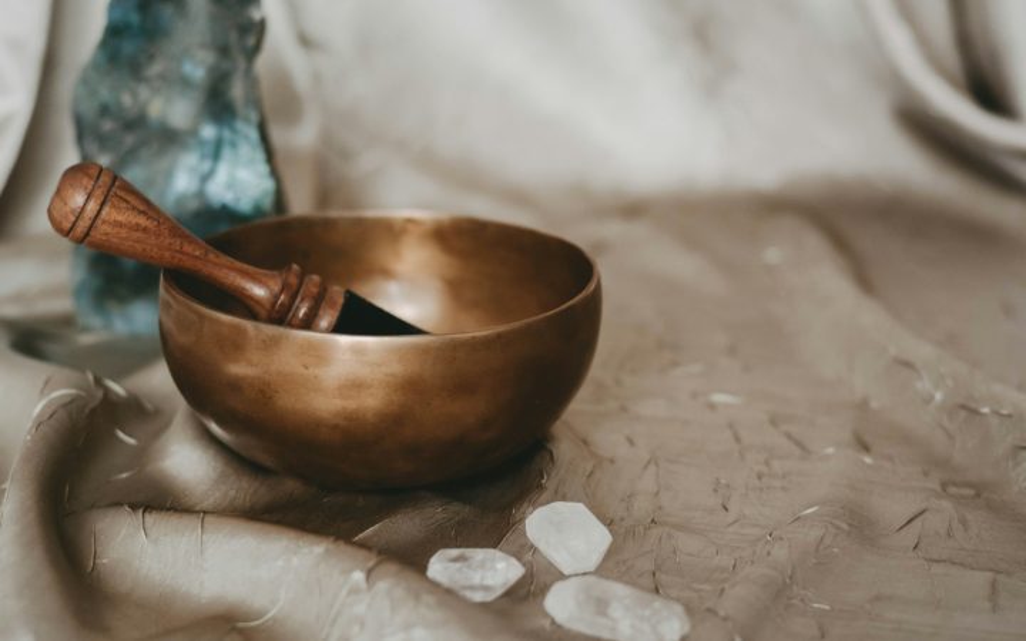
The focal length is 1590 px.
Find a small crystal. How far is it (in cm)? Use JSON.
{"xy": [475, 571], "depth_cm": 48.1}
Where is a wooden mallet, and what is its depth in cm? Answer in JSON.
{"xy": [181, 251], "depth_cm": 50.9}
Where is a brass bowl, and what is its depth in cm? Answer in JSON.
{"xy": [391, 379], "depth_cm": 47.5}
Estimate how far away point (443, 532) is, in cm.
50.4
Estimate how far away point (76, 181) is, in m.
0.487
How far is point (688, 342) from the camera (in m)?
0.689
